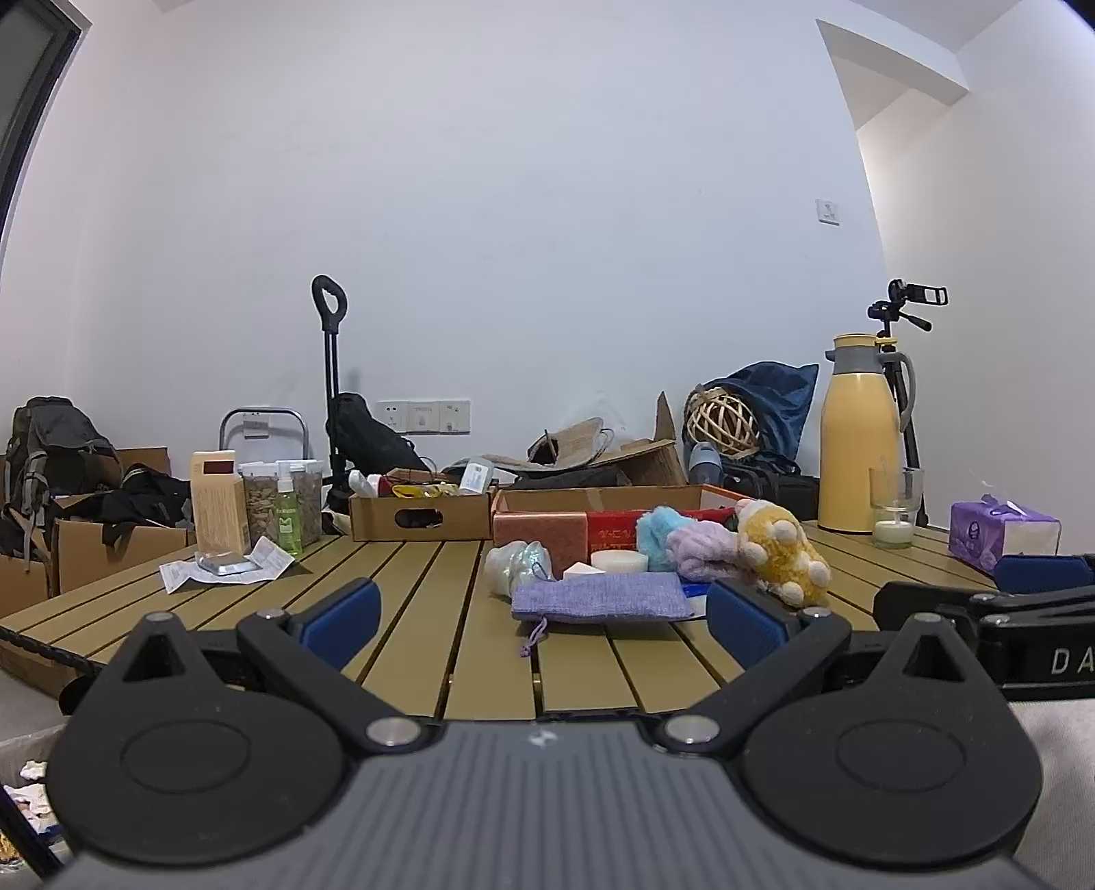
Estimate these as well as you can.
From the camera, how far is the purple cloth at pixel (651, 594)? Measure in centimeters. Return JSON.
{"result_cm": 37.7}

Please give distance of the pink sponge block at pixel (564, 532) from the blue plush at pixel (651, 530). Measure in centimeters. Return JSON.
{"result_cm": 9.0}

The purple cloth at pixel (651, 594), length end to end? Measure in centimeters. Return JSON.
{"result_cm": 13.5}

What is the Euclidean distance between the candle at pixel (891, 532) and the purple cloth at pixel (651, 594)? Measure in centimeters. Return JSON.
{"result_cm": 42.0}

